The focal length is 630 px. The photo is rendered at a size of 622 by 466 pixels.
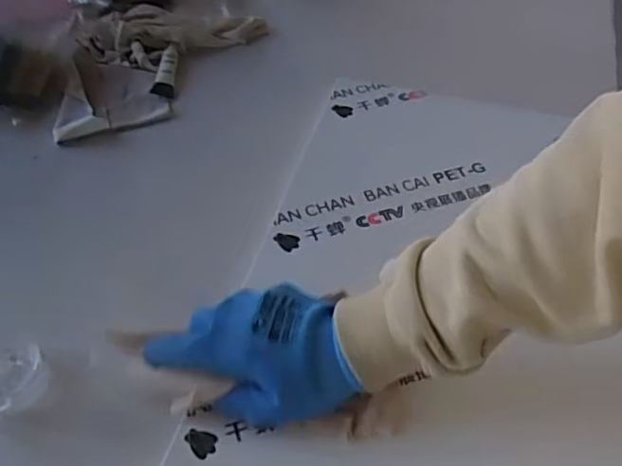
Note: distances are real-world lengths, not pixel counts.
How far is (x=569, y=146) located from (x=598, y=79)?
1099mm

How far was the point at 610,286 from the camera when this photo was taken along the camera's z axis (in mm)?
347

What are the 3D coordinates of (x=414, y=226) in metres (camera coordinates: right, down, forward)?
(0.097, -0.006, 0.590)

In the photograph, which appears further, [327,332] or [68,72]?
[68,72]

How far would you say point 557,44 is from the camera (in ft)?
3.976

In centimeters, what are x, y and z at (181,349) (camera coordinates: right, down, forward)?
(-9.0, 8.2, 44.0)

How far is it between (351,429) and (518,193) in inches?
7.89

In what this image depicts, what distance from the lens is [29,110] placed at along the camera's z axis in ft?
2.322

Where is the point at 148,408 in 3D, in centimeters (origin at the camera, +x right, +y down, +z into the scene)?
(-11.8, 12.8, 45.8)

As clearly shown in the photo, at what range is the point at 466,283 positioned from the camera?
0.376m

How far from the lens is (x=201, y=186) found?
0.702 meters

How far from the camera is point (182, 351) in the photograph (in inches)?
17.34

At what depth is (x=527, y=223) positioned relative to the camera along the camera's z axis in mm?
362

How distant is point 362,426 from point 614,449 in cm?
17.9

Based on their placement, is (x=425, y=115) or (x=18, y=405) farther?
(x=425, y=115)

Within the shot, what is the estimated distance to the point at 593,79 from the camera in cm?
130.7

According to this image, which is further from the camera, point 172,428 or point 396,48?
point 396,48

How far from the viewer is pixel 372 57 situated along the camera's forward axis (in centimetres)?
110.2

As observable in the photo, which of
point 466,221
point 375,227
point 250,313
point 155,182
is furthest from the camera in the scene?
point 155,182

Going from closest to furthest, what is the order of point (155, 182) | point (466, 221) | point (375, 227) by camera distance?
point (466, 221) < point (375, 227) < point (155, 182)

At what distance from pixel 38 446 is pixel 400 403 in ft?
0.878

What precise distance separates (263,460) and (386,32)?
2.649ft

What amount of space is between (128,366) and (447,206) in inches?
12.47
